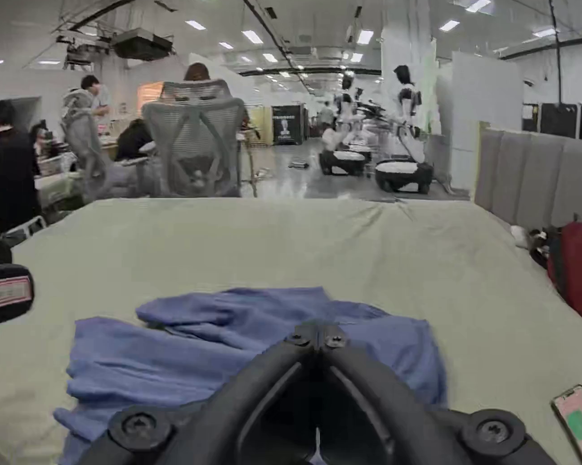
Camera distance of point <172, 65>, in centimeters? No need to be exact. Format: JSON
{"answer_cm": 553}
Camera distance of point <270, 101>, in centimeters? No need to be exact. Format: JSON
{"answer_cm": 668}
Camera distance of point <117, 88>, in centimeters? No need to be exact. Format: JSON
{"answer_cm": 543}
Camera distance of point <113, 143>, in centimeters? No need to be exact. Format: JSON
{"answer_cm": 195}
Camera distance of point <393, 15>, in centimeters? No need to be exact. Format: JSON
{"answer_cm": 399}
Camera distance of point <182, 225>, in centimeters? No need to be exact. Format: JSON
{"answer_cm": 84}
